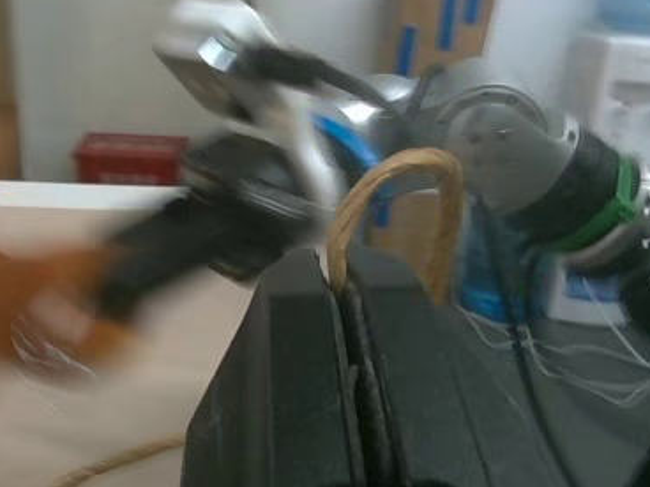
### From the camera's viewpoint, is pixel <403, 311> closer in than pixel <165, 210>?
Yes.

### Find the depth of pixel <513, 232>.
Approximately 38.6 cm.

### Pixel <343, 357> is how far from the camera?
Approximately 7.0 cm.

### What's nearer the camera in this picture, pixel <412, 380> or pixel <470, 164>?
Pixel <412, 380>.

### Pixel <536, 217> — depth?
Approximately 36.8 cm.

